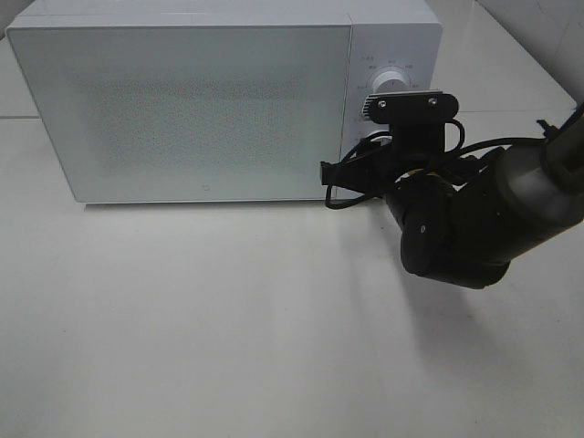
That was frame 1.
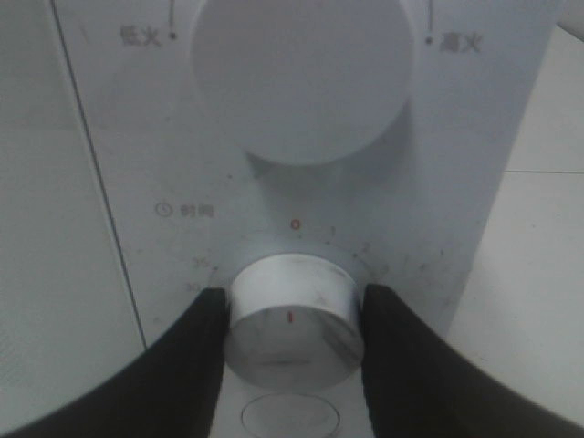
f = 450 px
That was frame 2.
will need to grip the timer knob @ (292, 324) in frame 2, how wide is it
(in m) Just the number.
0.031
